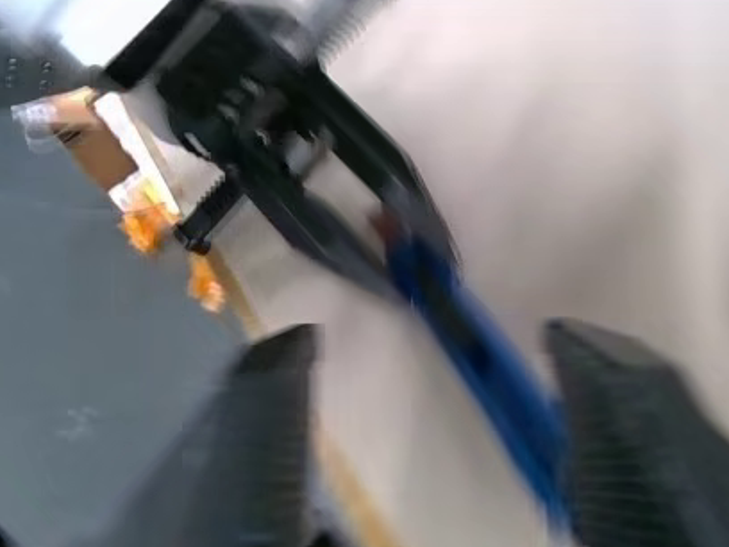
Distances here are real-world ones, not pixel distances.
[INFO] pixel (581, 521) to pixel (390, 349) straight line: 4.9 inches.
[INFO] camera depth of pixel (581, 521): 3.3 inches.
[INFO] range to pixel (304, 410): 3.3 inches.
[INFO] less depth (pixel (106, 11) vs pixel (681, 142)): Pixel (106, 11).
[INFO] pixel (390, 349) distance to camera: 8.1 inches.
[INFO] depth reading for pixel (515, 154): 9.6 inches.
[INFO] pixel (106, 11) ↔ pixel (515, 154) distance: 5.4 inches.
